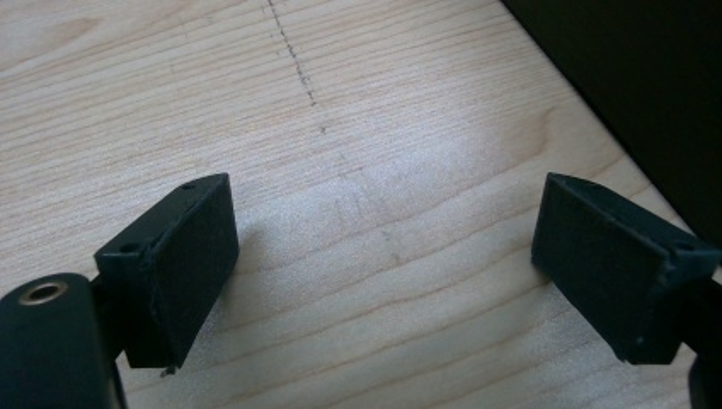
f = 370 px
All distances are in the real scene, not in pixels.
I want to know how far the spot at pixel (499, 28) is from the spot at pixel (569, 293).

99 millimeters

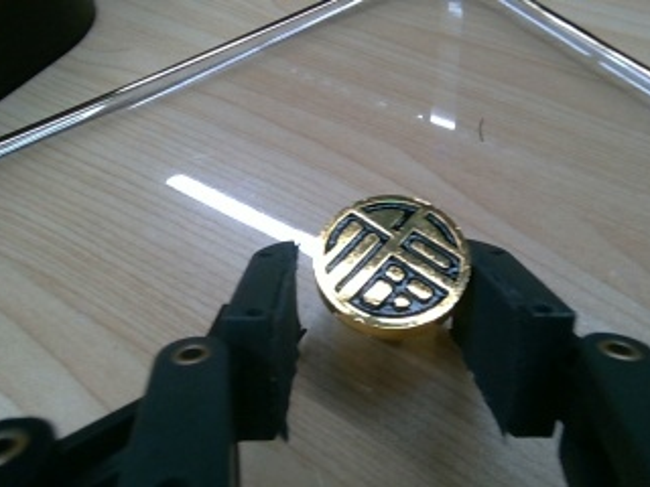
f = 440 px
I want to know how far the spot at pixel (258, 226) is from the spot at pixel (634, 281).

106 millimeters

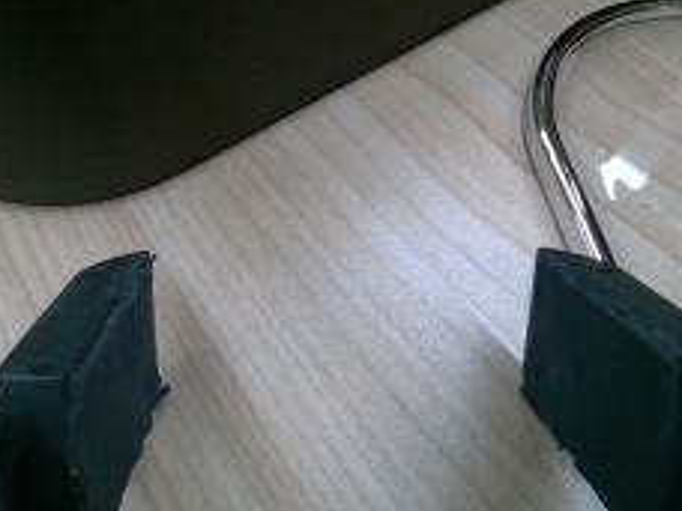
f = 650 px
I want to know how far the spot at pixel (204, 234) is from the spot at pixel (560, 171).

70 millimeters

